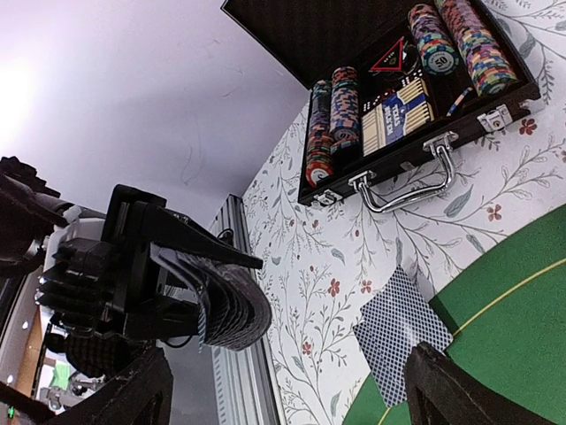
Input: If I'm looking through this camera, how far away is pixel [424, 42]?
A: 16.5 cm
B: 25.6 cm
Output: B
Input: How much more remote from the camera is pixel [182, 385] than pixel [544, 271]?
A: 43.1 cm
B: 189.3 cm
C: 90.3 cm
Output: A
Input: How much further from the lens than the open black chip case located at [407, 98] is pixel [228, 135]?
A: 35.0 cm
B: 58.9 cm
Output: A
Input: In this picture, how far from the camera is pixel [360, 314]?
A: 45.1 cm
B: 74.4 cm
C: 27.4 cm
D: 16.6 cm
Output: C
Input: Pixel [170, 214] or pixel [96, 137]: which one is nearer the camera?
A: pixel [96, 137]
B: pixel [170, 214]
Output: B
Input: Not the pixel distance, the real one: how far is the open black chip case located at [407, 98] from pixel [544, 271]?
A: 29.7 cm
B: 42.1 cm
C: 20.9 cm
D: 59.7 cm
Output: C
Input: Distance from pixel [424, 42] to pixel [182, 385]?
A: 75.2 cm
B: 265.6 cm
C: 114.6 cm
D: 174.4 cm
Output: A
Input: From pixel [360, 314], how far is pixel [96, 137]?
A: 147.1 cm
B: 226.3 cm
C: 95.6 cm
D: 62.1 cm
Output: D
